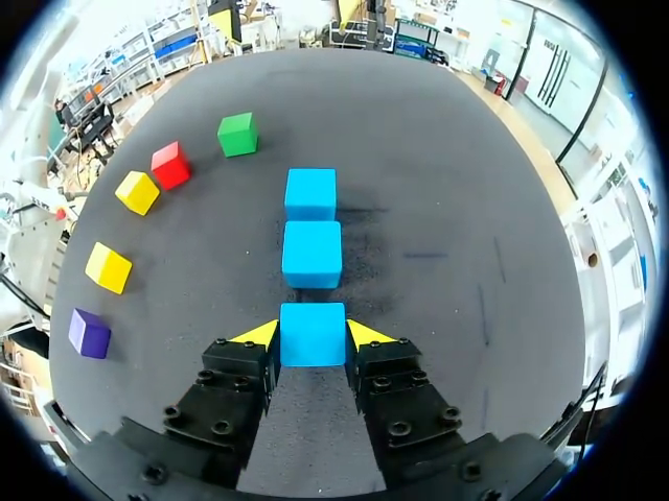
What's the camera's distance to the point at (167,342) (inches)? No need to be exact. 4
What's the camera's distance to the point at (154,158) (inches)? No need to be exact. 6
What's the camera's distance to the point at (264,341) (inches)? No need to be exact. 3
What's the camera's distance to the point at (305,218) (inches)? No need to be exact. 5
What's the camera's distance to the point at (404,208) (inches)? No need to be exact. 6
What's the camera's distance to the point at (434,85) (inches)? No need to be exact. 11
